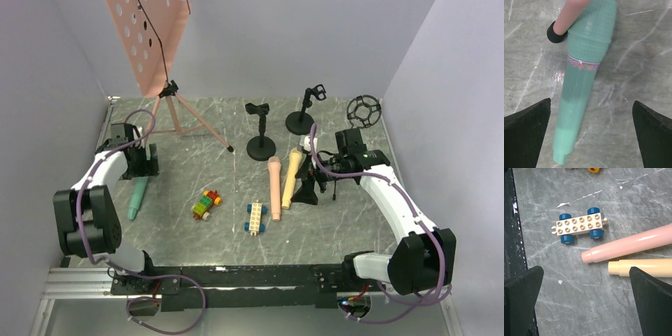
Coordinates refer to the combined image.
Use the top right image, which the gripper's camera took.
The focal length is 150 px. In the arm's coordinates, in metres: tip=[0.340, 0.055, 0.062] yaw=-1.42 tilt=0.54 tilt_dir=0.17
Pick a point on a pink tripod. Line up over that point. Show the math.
Pink tripod: pixel (556, 32)
Spot straight below the gripper: (592, 90)
Error right in the image: about -0.036 m
Error up in the image: about 0.064 m
Image right, in the arm's axes = (cos(yaw), sin(yaw)) = (cos(-1.42), sin(-1.42)) = (0.150, -0.989)
Image up, in the arm's axes = (-sin(yaw), cos(yaw)) = (0.989, 0.150)
Move = error right * image right + error up * image up = -0.036 * (0.150, -0.989) + 0.064 * (0.989, 0.150) = (0.058, 0.045) m
Goal = tip + move = (0.340, 0.055) + (0.058, 0.045) = (0.398, 0.100) m
Length of the move = sqrt(0.058^2 + 0.045^2) = 0.073 m
Already lined up (within 0.02 m)? 0.073 >= 0.02, so no
